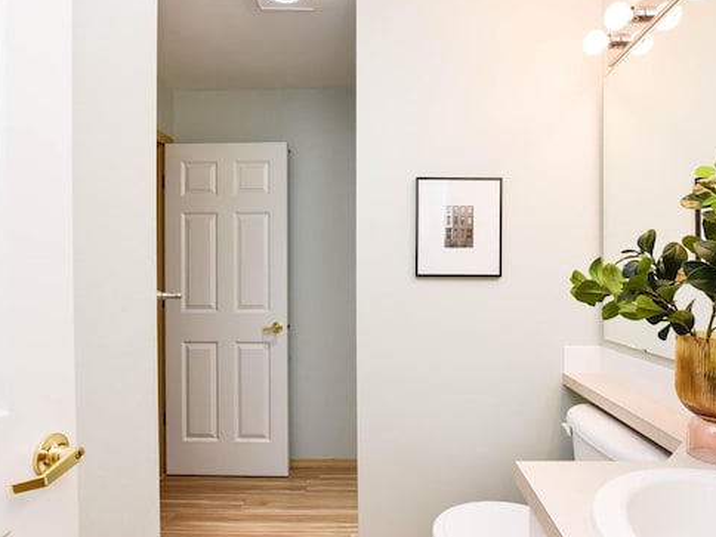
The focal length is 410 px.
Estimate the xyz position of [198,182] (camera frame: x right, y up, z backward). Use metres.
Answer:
(-1.04, 0.56, -2.86)

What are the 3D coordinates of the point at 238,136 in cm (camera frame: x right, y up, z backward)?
(-81, 91, -300)

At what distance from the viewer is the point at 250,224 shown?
2.81 meters

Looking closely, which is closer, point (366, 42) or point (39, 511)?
point (39, 511)

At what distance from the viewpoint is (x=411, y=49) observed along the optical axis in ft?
5.72

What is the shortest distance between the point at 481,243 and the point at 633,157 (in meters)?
0.64

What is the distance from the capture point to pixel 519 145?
1.71m

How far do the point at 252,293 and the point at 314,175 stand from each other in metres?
0.91

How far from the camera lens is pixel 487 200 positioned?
1706 mm

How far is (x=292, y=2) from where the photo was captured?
1.96 m

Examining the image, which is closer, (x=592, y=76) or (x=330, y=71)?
(x=592, y=76)

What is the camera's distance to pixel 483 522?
130cm

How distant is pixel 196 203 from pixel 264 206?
0.46m

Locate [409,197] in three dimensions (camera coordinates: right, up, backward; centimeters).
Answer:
(22, 30, -174)

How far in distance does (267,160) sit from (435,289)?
162 cm

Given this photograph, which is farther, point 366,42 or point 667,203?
point 366,42

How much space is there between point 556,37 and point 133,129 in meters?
1.65

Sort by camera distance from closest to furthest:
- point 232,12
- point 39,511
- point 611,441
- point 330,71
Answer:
point 39,511 → point 611,441 → point 232,12 → point 330,71

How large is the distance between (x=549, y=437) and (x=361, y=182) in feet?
4.40

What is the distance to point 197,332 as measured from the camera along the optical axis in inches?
111

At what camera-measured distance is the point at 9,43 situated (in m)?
0.64

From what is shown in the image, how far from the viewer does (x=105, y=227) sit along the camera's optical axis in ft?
3.20

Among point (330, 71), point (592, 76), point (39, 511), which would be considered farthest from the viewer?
point (330, 71)
